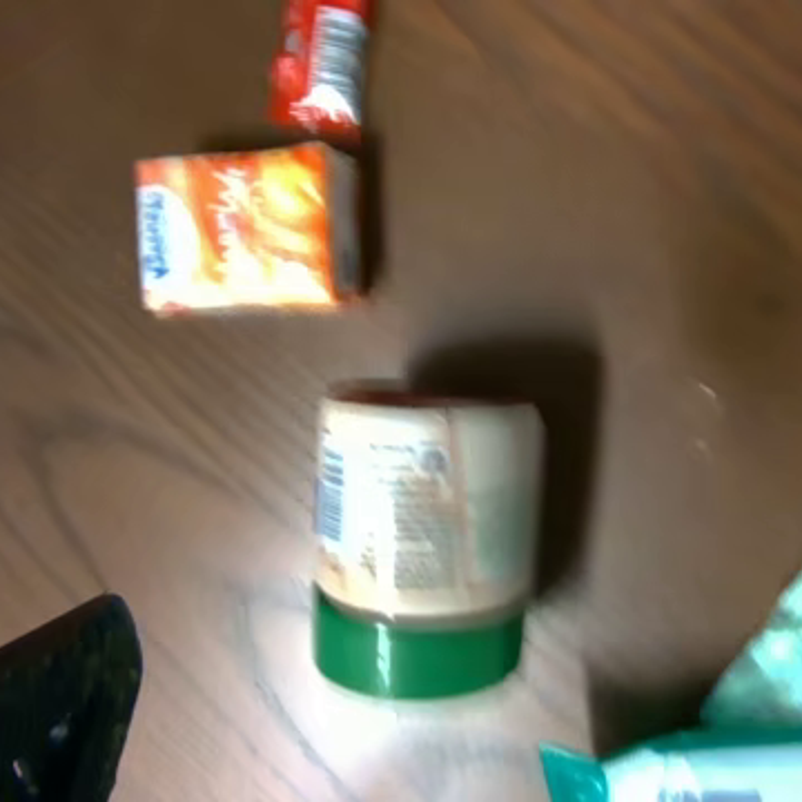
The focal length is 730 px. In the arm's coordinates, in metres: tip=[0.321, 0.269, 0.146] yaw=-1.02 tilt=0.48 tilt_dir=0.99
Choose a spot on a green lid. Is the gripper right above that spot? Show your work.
Green lid: at (393, 660)
Where the gripper would land: (596, 500)
Gap right in the image ≈ -0.049 m
Gap up in the image ≈ -0.037 m
Image right, in the arm's axes = (cos(yaw), sin(yaw)) = (cos(-1.02), sin(-1.02)) = (0.523, -0.852)
Image up, in the arm's axes = (-sin(yaw), cos(yaw)) = (0.852, 0.523)
Move = gap right × image right + gap up × image up = -0.049 × (0.523, -0.852) + (-0.037) × (0.852, 0.523) = (-0.057, 0.022) m
Goal = tip + move = (0.321, 0.269) + (-0.057, 0.022) = (0.264, 0.291) m
Distance to move = √((-0.057)² + 0.022²) = 0.061 m
Lined up (within 0.02 m)? 0.061 ≥ 0.02, so no
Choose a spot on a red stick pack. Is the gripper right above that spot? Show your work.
Red stick pack: at (317, 70)
Where the gripper would land: (596, 500)
Gap right in the image ≈ -0.097 m
Gap up in the image ≈ 0.148 m
Image right, in the arm's axes = (cos(yaw), sin(yaw)) = (cos(-1.02), sin(-1.02)) = (0.523, -0.852)
Image up, in the arm's axes = (-sin(yaw), cos(yaw)) = (0.852, 0.523)
Move = gap right × image right + gap up × image up = -0.097 × (0.523, -0.852) + 0.148 × (0.852, 0.523) = (0.075, 0.160) m
Goal = tip + move = (0.321, 0.269) + (0.075, 0.160) = (0.396, 0.429) m
Distance to move = √(0.075² + 0.160²) = 0.177 m
Lined up (within 0.02 m)? 0.177 ≥ 0.02, so no
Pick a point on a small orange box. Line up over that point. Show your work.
Small orange box: at (248, 232)
Where the gripper would land: (596, 500)
Gap right in the image ≈ -0.111 m
Gap up in the image ≈ 0.088 m
Image right, in the arm's axes = (cos(yaw), sin(yaw)) = (cos(-1.02), sin(-1.02)) = (0.523, -0.852)
Image up, in the arm's axes = (-sin(yaw), cos(yaw)) = (0.852, 0.523)
Move = gap right × image right + gap up × image up = -0.111 × (0.523, -0.852) + 0.088 × (0.852, 0.523) = (0.017, 0.141) m
Goal = tip + move = (0.321, 0.269) + (0.017, 0.141) = (0.338, 0.410) m
Distance to move = √(0.017² + 0.141²) = 0.142 m
Lined up to begin with (within 0.02 m)? 0.142 ≥ 0.02, so no
